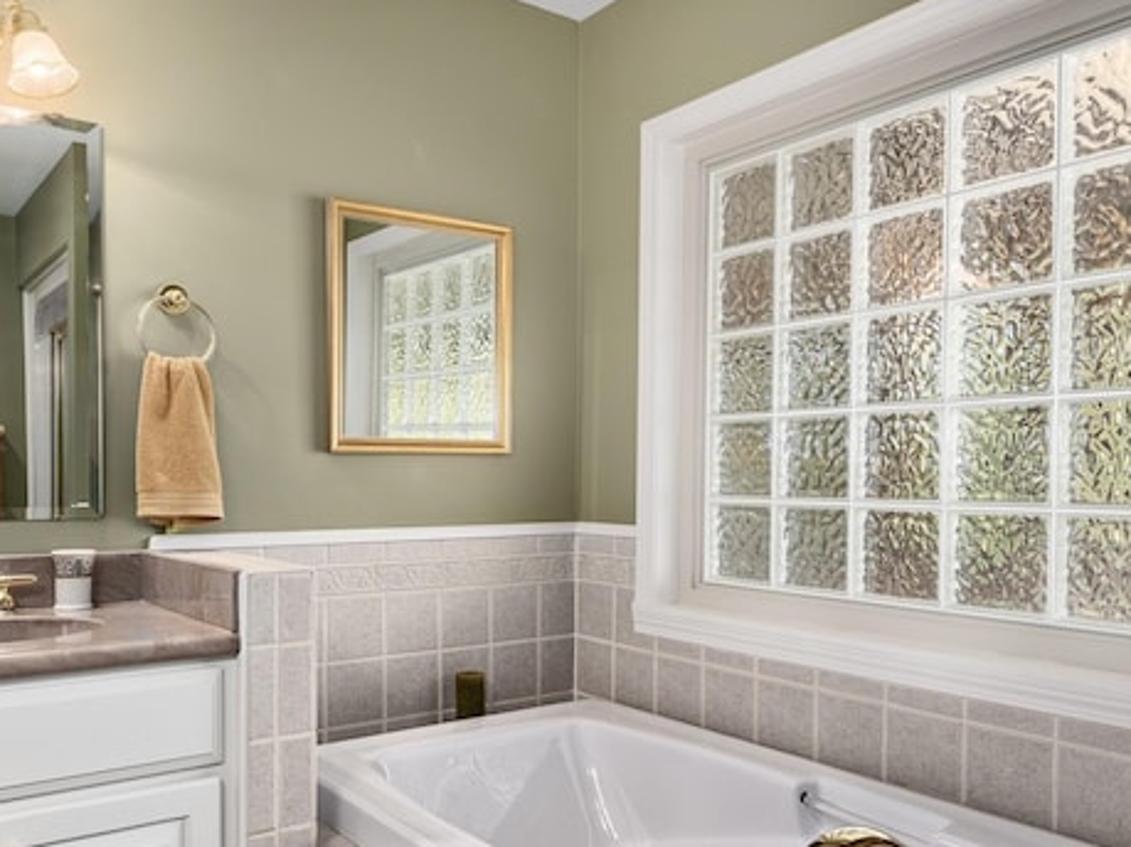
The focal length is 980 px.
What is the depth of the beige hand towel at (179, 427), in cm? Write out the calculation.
Opposite edges: (180, 356), (180, 524)
Real size ≈ 35.8 cm
Size in pixels = 524 - 356 = 168 px
Distance = focal length × real size / size in pixels = 980 × 35.8 / 168 = 208.8 cm
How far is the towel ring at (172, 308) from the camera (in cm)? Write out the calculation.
Opposite edges: (135, 324), (215, 324)
Real size ≈ 17.4 cm
Size in pixels = 215 - 135 = 80 px
Distance = focal length × real size / size in pixels = 980 × 17.4 / 80 = 213.2 cm
